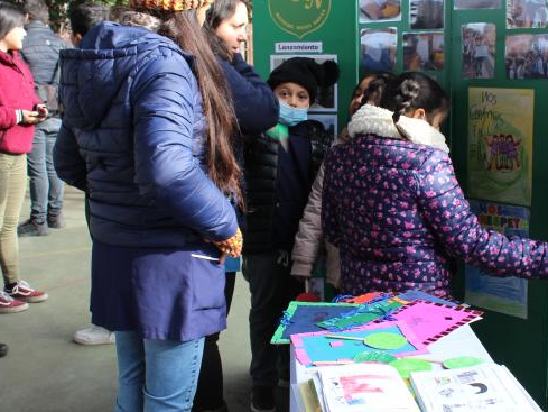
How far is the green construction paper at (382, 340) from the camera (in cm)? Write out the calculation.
Endpoints: (363, 341), (407, 341)
True span ≈ 11.6 cm
Span in the image = 407 − 363 = 44 px
Focal length ≈ 790 px
Distance from the camera = focal length × true span / span in the image = 790 × 11.6 / 44 = 208.3 cm
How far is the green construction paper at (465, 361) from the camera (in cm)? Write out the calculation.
Endpoints: (442, 365), (482, 359)
True span ≈ 10.1 cm
Span in the image = √((482 − 442)² + (365 − 359)²) = 40 px
Distance from the camera = focal length × true span / span in the image = 790 × 10.1 / 40 = 199.5 cm
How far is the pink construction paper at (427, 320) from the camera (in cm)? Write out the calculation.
Endpoints: (385, 319), (481, 313)
True span ≈ 27.4 cm
Span in the image = √((481 − 385)² + (319 − 313)²) = 96 px
Distance from the camera = focal length × true span / span in the image = 790 × 27.4 / 96 = 225.5 cm
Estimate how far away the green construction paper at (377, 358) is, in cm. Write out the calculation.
Endpoints: (354, 357), (396, 359)
True span ≈ 10.6 cm
Span in the image = √((396 − 354)² + (359 − 357)²) = 42 px
Distance from the camera = focal length × true span / span in the image = 790 × 10.6 / 42 = 199.4 cm
